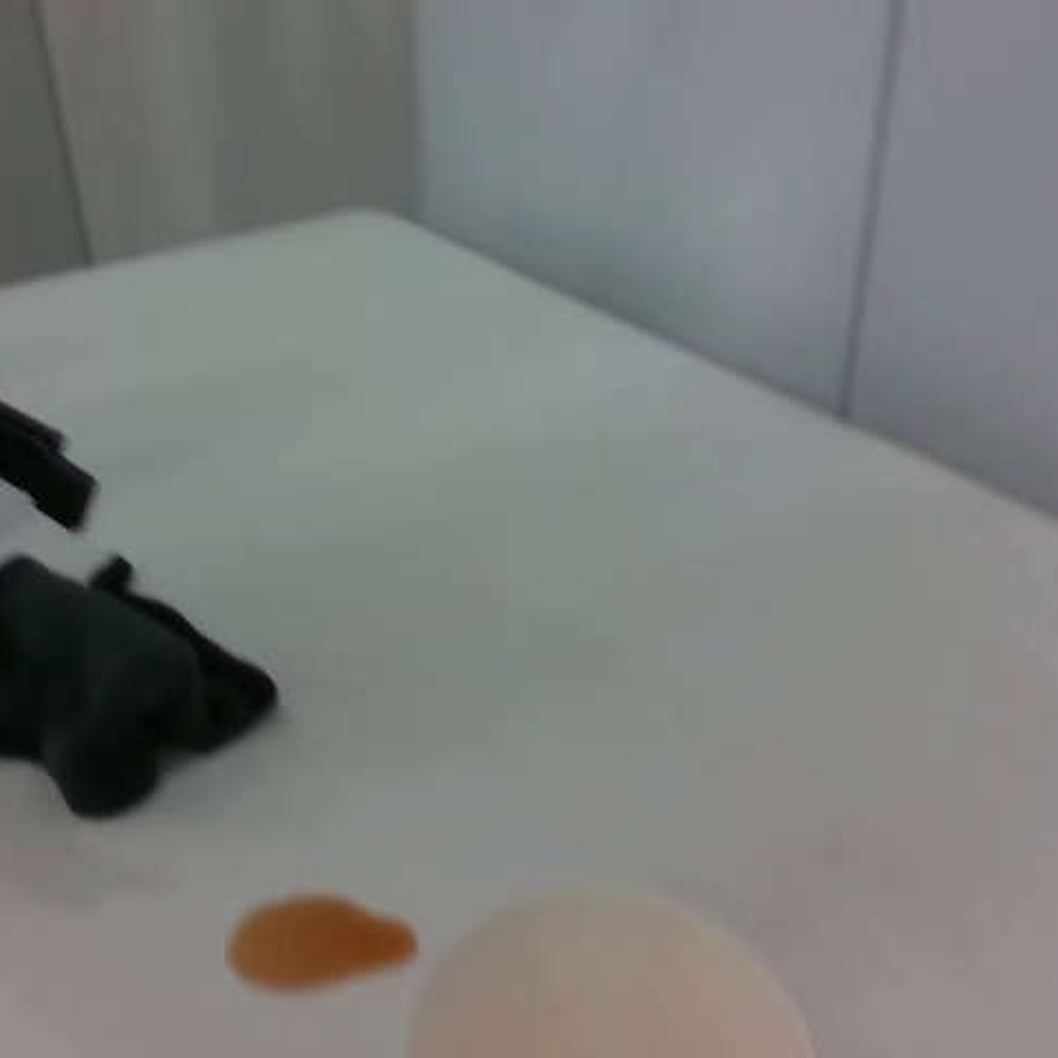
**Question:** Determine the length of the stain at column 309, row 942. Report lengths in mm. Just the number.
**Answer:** 48

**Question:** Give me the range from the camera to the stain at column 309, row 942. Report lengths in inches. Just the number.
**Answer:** 14.0

